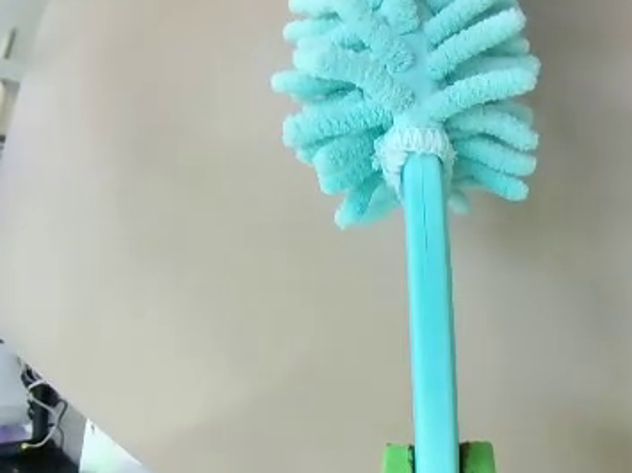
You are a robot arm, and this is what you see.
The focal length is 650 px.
Which is at a greater distance from the camera, the spot at (x=66, y=176) or the spot at (x=214, y=63)? Reply in plain English.
=> The spot at (x=66, y=176) is the more distant one.
Say which is more distant from the camera: the spot at (x=221, y=288) or the spot at (x=408, y=466). Reply in plain English.
=> the spot at (x=221, y=288)
Ranking the spot at (x=194, y=48) and the spot at (x=485, y=338) by distance from the camera, which comes out farther? Reply in plain English.
=> That would be the spot at (x=194, y=48).
what depth is the spot at (x=426, y=431) at
Reply in plain English.
=> Roughly 12.4 centimeters from the viewpoint.
Calculate the distance from the spot at (x=214, y=63) to the spot at (x=426, y=431). Reply in plain English.
=> About 39.9 centimeters apart.
